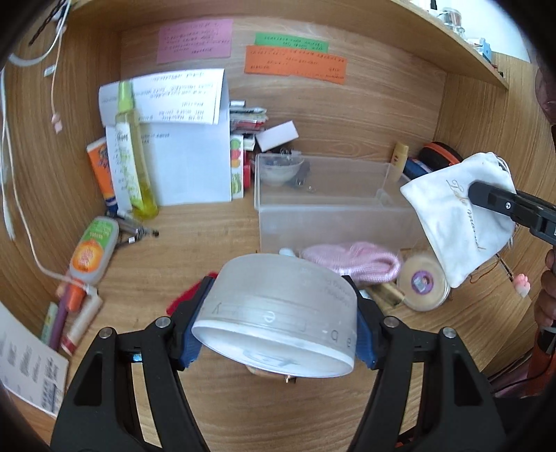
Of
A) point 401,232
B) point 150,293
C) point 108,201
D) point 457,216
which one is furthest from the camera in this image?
point 108,201

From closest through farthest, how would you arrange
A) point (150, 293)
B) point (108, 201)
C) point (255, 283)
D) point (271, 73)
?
point (255, 283)
point (150, 293)
point (108, 201)
point (271, 73)

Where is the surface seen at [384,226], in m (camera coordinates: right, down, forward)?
(0.137, 0.002, 0.250)

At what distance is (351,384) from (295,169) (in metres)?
0.329

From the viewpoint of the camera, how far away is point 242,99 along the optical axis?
369 mm

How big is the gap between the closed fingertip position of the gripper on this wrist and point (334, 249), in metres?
0.124

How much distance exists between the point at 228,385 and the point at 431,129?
703 millimetres

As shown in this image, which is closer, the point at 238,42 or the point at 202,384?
the point at 202,384

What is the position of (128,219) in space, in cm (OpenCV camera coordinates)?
(-24.1, -0.8, 28.5)

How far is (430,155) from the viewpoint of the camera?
0.423 metres

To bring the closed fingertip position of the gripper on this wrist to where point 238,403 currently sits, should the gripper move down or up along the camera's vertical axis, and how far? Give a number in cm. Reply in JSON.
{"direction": "down", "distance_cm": 11.0}

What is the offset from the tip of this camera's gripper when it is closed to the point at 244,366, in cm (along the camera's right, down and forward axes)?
(-2.8, 8.8, 2.4)

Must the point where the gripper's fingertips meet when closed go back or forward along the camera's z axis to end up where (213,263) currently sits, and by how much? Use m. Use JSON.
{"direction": "forward", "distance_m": 0.118}

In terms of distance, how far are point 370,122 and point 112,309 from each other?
59.2 centimetres

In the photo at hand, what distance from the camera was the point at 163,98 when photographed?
212mm

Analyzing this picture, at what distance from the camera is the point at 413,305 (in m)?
0.200

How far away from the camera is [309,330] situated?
0.061 m

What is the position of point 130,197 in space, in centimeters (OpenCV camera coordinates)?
(-22.9, -4.3, 27.4)

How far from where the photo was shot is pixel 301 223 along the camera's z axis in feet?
0.769

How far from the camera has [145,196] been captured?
0.285m

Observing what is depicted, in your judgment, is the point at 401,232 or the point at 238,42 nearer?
the point at 401,232

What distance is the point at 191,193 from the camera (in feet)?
1.107

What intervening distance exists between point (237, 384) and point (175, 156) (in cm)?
31.2

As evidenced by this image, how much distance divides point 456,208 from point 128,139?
14.76 inches

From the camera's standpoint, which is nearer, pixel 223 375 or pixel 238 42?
pixel 223 375

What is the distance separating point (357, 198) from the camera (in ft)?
1.320

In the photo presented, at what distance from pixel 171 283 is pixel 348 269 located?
7.59 inches
